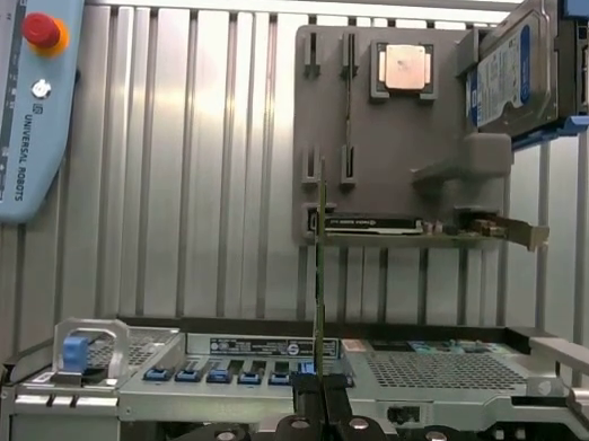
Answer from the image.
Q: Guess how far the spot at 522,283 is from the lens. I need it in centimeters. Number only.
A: 44.0
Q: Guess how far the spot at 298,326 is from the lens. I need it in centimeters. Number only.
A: 42.1
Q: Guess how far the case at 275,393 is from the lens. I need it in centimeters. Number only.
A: 27.5
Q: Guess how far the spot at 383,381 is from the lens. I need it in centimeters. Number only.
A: 30.3
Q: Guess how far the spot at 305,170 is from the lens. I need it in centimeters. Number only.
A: 41.5
